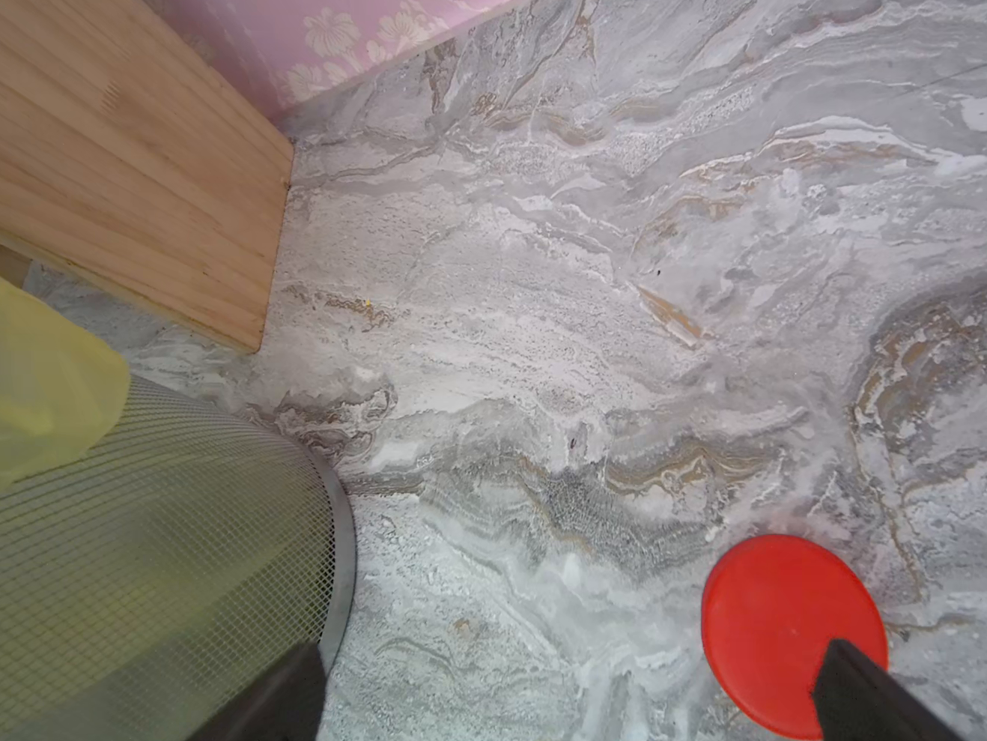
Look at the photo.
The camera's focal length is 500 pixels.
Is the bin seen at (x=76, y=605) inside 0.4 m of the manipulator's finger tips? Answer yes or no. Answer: yes
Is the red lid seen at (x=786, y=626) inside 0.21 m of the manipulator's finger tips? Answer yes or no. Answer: yes
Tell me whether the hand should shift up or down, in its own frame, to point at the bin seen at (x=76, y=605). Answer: down
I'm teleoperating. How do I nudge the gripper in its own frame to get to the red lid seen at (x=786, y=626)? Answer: 0.085 m to the right, 0.076 m down, 0.073 m forward
